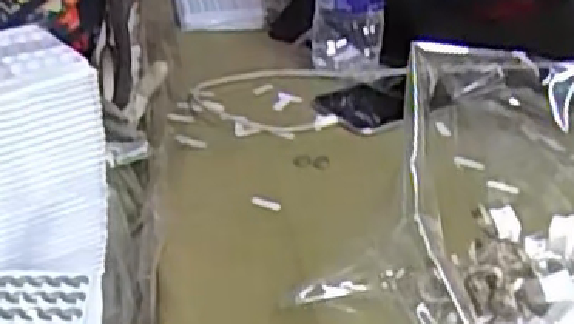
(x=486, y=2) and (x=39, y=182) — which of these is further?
(x=486, y=2)

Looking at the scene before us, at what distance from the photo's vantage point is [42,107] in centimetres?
57.3

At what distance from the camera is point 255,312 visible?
0.571 m

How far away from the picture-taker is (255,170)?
0.705 meters

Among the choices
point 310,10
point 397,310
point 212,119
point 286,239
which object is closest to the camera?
point 397,310

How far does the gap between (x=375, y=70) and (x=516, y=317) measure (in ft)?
1.233

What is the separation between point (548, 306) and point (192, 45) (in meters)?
0.514

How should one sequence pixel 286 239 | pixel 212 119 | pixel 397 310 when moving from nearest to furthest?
pixel 397 310 → pixel 286 239 → pixel 212 119

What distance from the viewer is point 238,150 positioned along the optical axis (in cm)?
74.3

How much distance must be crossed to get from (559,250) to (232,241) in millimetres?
207

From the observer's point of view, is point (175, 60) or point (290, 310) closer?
point (290, 310)

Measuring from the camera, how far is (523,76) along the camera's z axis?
18.11 inches

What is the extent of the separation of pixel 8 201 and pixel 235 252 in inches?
6.08

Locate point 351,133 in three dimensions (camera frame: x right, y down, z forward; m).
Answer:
(0.053, -0.024, 0.781)

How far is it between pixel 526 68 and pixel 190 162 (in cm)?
31.9

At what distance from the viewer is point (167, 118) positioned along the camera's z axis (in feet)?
2.575

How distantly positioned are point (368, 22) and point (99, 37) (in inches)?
9.62

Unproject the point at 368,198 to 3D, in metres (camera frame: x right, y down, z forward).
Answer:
(0.054, 0.024, 0.628)

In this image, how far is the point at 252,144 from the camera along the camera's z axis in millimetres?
756

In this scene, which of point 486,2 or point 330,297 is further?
point 486,2

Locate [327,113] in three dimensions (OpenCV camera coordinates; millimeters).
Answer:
(34, -41, 794)

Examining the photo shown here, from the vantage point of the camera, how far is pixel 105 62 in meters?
0.842

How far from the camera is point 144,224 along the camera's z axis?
655mm
